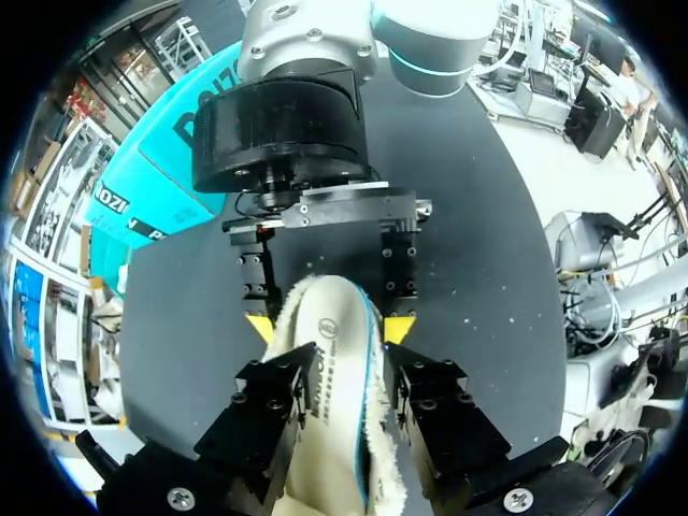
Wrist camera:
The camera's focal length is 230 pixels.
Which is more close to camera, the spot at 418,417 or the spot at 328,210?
The spot at 418,417.
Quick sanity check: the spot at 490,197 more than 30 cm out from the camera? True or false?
False.
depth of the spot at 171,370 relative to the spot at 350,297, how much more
5.9 cm.
